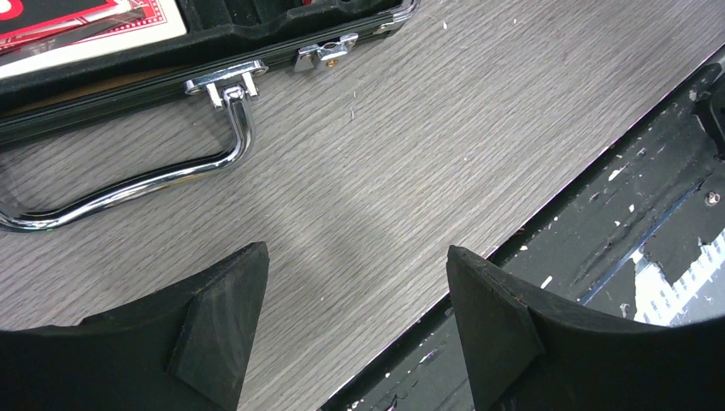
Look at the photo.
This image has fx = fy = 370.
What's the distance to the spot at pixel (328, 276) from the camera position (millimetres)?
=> That's 198 mm.
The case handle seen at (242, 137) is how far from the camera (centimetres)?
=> It's roughly 16.8 cm from the lens.
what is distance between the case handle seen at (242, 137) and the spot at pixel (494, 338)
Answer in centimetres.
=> Roughly 13.2 cm.
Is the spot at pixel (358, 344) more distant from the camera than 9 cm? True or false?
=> true
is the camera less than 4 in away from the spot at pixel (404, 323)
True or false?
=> false
